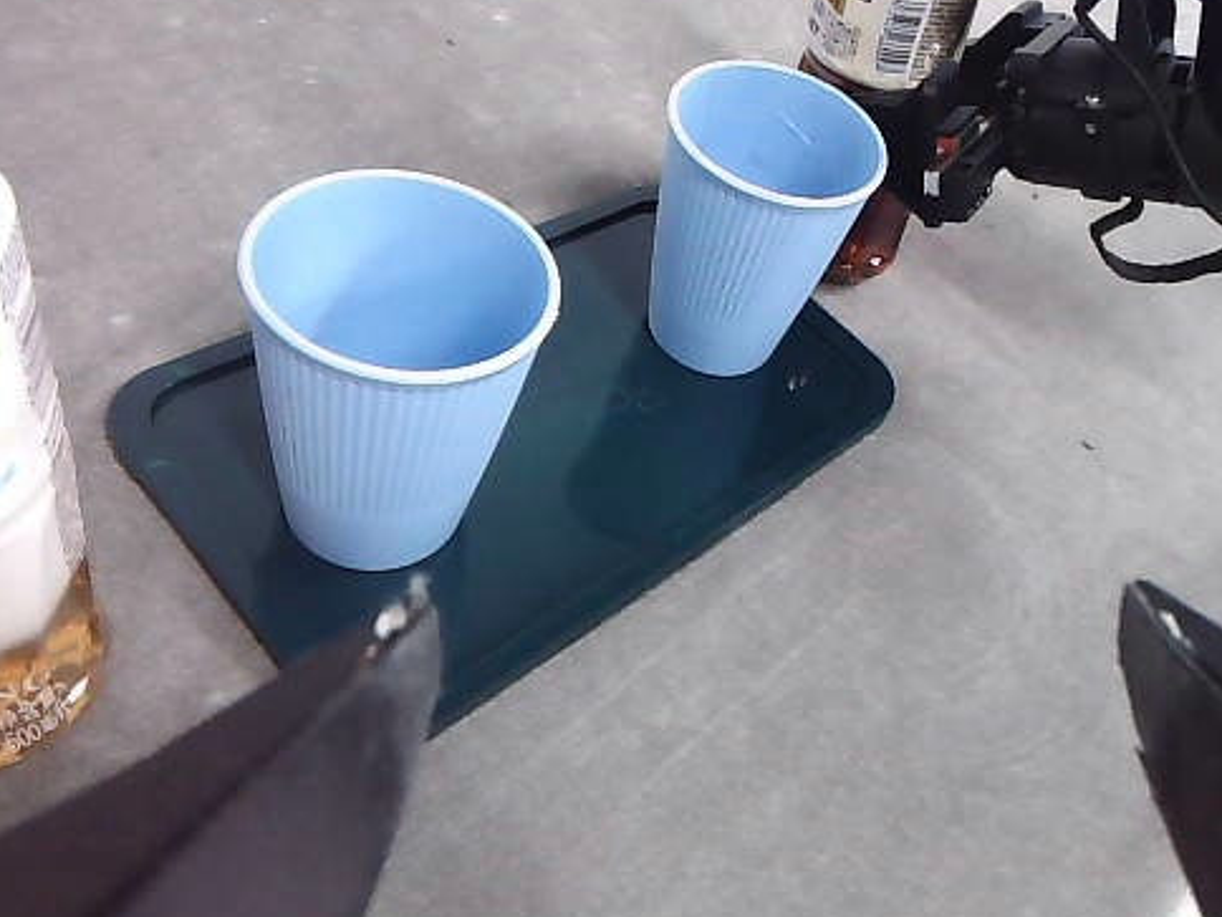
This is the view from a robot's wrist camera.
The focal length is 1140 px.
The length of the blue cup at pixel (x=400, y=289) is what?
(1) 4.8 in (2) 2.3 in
1
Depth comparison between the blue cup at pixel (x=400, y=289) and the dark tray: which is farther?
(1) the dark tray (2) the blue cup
1
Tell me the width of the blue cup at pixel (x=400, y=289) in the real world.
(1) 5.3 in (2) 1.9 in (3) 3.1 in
3
